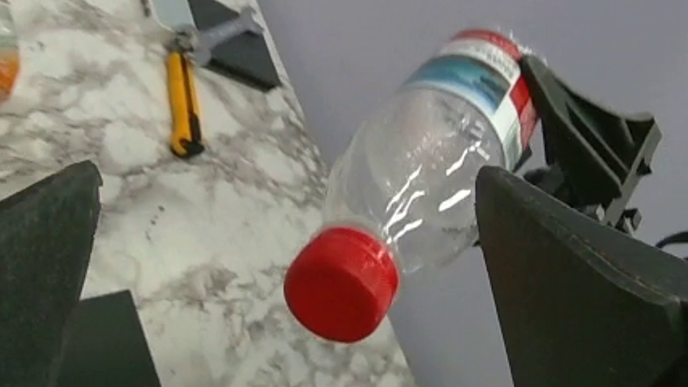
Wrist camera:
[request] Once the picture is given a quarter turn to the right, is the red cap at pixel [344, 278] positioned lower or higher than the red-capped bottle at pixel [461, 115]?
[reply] higher
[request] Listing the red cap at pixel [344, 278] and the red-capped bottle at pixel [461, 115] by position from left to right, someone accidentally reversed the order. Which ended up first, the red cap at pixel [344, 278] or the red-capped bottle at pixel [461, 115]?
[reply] the red-capped bottle
